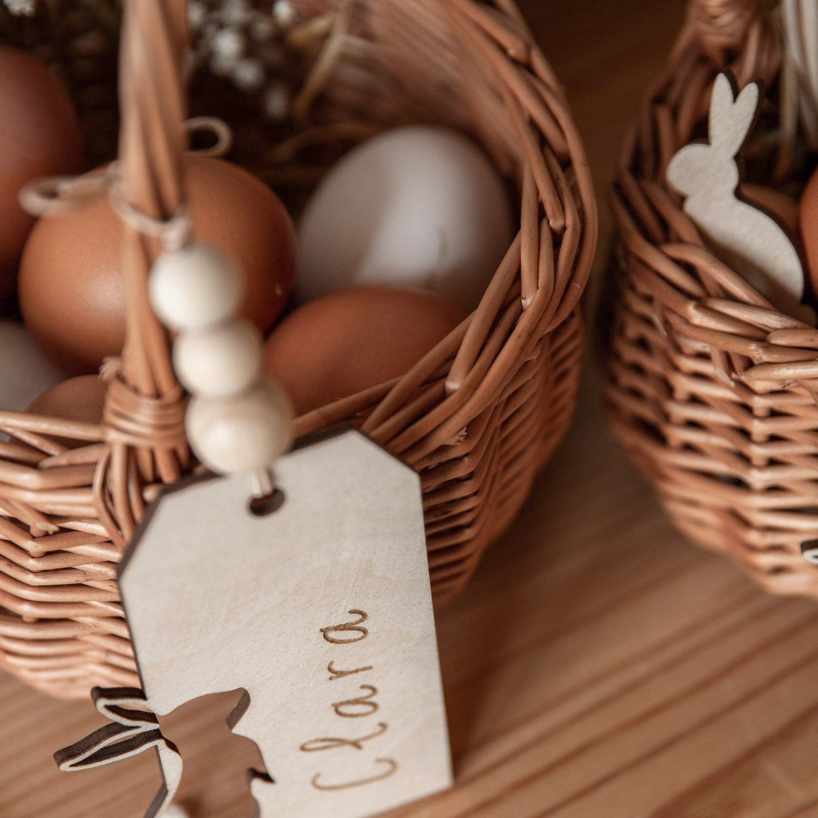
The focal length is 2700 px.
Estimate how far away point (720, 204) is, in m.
0.486
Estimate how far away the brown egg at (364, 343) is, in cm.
48.0
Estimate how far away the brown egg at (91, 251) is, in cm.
49.9
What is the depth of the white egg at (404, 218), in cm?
51.8
